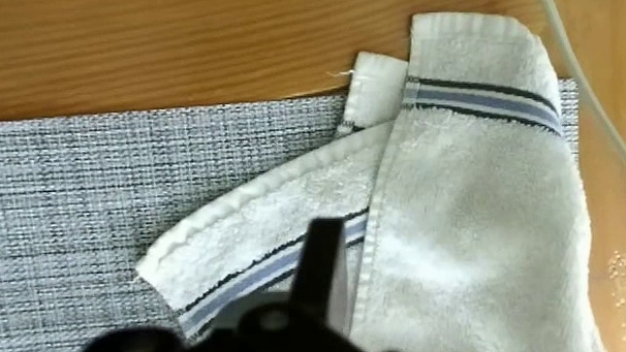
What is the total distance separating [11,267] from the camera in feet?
1.279

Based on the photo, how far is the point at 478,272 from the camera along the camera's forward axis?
0.403 m

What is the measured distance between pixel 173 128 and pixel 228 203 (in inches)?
1.83

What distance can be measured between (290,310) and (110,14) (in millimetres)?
280

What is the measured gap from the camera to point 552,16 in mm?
374

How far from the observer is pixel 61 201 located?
1.263 ft

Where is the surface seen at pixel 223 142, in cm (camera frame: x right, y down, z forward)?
(-4.3, -1.7, 38.5)

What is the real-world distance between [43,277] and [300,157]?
0.137 m

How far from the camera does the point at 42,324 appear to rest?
15.64 inches

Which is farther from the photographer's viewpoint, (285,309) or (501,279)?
(501,279)

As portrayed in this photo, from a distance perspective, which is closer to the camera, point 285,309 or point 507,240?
point 285,309

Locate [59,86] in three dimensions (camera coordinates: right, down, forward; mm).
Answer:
(-117, -42, 372)

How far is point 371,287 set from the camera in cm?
40.8

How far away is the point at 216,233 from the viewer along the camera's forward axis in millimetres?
394

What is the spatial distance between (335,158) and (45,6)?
0.498 ft

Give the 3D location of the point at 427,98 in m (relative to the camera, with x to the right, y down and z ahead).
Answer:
(0.058, -0.039, 0.376)

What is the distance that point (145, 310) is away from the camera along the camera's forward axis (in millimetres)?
402

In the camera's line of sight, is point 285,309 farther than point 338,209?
No

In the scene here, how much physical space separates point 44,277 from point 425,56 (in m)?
0.216

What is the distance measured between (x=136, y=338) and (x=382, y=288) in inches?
12.05

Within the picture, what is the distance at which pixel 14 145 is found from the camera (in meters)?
0.376
